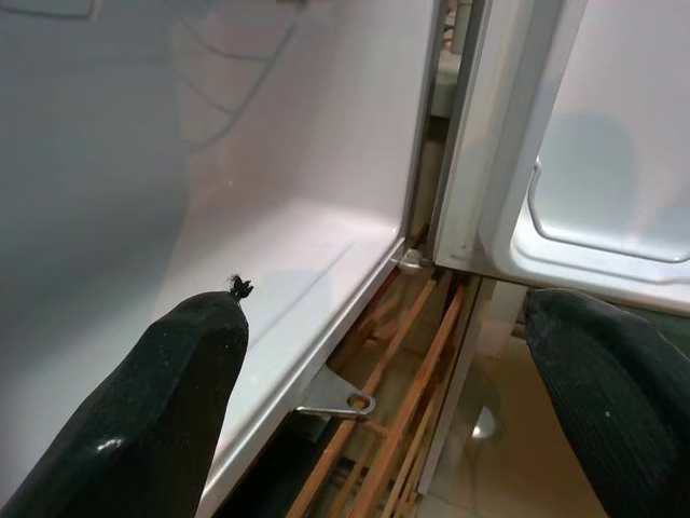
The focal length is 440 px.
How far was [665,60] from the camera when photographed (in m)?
0.290

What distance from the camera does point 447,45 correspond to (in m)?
0.335

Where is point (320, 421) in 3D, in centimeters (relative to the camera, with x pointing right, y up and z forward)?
(-1.8, -10.7, 28.8)

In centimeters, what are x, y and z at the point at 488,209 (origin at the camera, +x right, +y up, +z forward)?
(10.9, 3.8, 33.8)

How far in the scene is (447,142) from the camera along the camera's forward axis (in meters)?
0.364

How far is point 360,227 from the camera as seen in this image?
0.423 meters

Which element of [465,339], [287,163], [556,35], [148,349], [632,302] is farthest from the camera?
[465,339]

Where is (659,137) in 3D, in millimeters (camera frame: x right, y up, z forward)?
(224, 88, 313)

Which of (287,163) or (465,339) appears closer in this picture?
(287,163)

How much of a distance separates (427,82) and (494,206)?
11.4cm

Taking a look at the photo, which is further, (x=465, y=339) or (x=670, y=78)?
(x=465, y=339)

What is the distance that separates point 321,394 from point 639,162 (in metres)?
0.288

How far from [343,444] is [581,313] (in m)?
0.222

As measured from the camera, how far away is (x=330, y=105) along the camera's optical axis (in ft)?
1.275

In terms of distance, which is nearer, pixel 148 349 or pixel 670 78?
pixel 148 349

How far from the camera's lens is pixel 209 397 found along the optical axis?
7.7 centimetres

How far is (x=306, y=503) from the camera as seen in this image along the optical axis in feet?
0.776

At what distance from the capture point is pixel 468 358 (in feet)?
2.267

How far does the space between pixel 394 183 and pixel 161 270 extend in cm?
21.2

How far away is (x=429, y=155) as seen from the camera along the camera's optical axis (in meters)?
0.389

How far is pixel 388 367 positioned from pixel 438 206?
149 millimetres

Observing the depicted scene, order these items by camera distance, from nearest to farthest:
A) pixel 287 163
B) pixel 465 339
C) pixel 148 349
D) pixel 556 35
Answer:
pixel 148 349 < pixel 556 35 < pixel 287 163 < pixel 465 339

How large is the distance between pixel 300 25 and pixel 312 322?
0.246 metres
